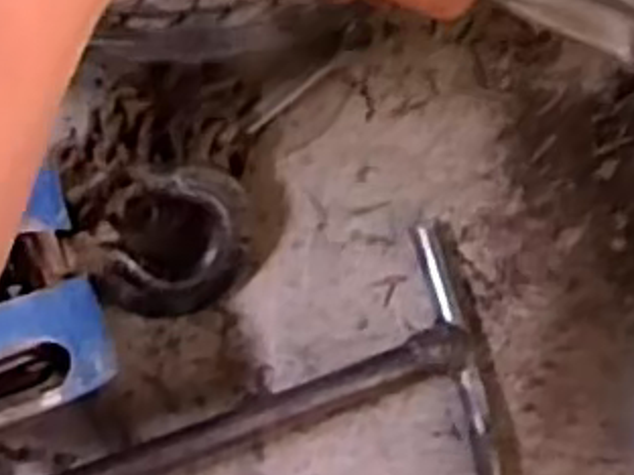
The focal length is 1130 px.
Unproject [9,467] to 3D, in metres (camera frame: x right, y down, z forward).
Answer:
(-0.173, 0.130, 0.637)

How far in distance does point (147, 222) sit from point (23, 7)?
0.406 m

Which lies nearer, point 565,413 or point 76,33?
point 76,33

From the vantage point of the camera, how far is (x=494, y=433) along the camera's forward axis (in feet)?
2.188

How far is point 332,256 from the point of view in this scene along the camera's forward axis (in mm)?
676

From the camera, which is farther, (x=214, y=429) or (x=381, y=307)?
(x=381, y=307)

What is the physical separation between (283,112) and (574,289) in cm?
20.5

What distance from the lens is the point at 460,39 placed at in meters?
0.690

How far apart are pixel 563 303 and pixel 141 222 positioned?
0.841 feet

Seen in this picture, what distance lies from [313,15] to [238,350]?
19.6cm

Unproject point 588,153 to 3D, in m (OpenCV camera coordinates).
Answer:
(0.166, -0.051, 0.693)

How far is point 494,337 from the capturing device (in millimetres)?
675

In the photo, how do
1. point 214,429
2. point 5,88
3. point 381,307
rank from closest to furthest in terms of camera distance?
point 5,88
point 214,429
point 381,307

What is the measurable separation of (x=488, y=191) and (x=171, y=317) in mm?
203

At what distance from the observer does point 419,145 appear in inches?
26.86

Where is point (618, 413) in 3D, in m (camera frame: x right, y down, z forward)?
(0.182, 0.106, 0.675)

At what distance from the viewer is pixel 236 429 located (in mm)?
616

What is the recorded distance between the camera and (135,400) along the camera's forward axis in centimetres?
65.6

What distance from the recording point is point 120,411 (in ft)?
2.144

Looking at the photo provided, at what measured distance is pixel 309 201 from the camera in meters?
0.676

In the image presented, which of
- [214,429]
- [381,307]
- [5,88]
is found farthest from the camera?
[381,307]

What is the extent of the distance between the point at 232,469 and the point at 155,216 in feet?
0.503

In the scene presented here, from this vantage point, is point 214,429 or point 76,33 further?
point 214,429
